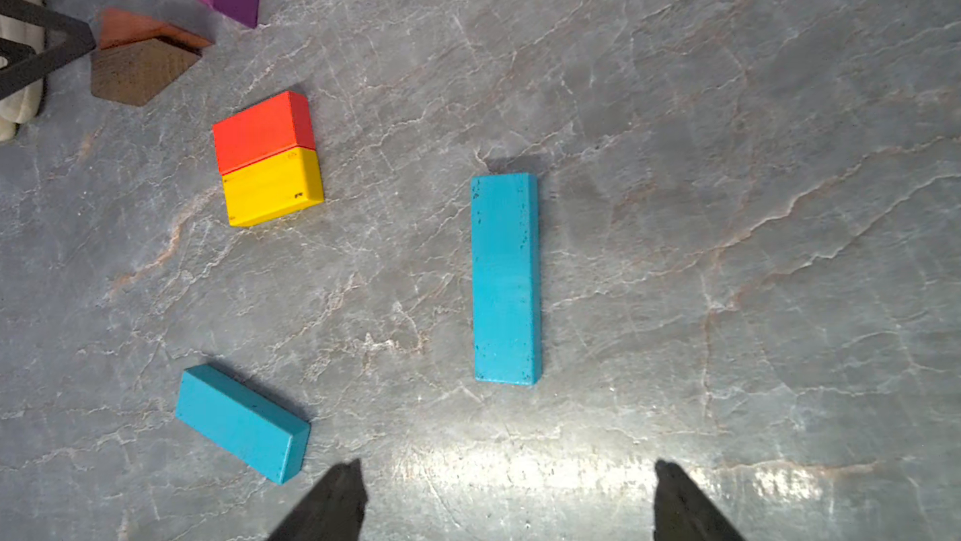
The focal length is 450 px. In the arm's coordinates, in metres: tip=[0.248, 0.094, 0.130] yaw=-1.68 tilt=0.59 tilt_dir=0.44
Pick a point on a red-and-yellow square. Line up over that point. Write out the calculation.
Red-and-yellow square: pixel (269, 158)
Spot straight below the gripper: (585, 365)
Offset right in the picture ≈ -0.174 m
Offset up in the picture ≈ 0.097 m
Picture right, in the arm's axes = (cos(yaw), sin(yaw)) = (cos(-1.68), sin(-1.68)) = (-0.109, -0.994)
Picture up, in the arm's axes = (-sin(yaw), cos(yaw)) = (0.994, -0.109)
Move = offset right · picture right + offset up · picture up = -0.174 · (-0.109, -0.994) + 0.097 · (0.994, -0.109) = (0.115, 0.162) m
Target = tip + move = (0.248, 0.094) + (0.115, 0.162) = (0.363, 0.256) m
Distance to move = √(0.115² + 0.162²) = 0.199 m
Lined up already (within 0.02 m)? 0.199 ≥ 0.02, so no
